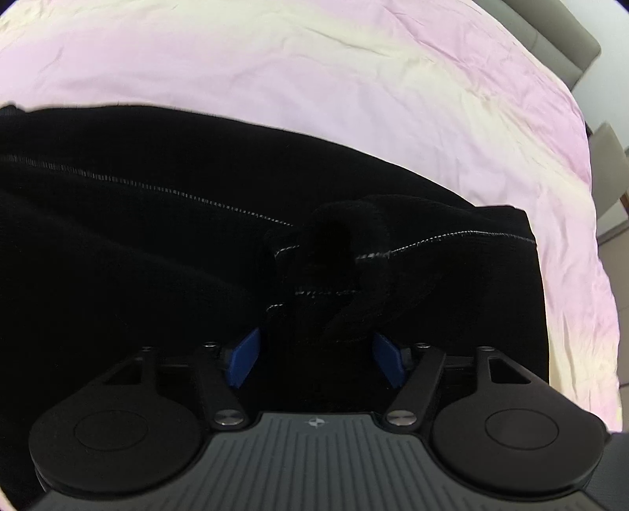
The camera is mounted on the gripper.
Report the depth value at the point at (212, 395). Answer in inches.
About 2.8 in.

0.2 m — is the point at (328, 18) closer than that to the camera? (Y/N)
N

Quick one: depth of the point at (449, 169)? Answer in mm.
286 mm, roughly.

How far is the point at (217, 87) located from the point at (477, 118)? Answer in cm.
Approximately 39.6 cm.

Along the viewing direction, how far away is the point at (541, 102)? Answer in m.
It's about 0.523 m away.

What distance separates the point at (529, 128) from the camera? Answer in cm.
Somewhere near 47.8 cm.

